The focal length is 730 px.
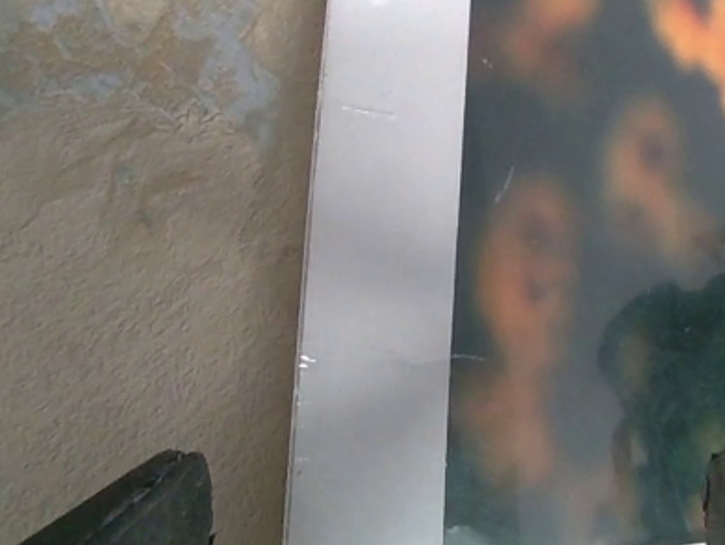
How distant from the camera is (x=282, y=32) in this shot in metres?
0.115

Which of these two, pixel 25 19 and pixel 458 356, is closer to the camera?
pixel 25 19

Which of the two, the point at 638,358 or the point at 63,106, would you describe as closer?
the point at 63,106

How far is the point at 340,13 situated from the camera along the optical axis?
117mm

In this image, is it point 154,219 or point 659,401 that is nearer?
point 154,219

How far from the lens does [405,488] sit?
0.119 metres

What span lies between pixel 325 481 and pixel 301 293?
29 millimetres

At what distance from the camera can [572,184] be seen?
5.22 inches

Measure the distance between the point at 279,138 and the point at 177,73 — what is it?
0.69 inches

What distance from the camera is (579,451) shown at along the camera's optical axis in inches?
5.20

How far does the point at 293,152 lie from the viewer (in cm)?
11.6

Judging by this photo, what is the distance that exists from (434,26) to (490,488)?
0.080 m

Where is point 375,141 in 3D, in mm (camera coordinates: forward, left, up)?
(119, -2, 21)

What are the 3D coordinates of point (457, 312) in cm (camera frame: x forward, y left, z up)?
(12.3, -1.6, -0.7)

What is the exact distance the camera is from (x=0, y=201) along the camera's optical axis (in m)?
0.100

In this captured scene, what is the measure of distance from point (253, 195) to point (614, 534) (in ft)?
0.301

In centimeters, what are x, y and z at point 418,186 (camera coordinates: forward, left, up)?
(12.1, -0.9, 1.4)

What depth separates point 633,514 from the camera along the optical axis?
0.448 ft

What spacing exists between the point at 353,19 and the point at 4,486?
0.274ft

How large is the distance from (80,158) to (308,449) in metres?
0.054

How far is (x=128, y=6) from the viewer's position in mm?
107
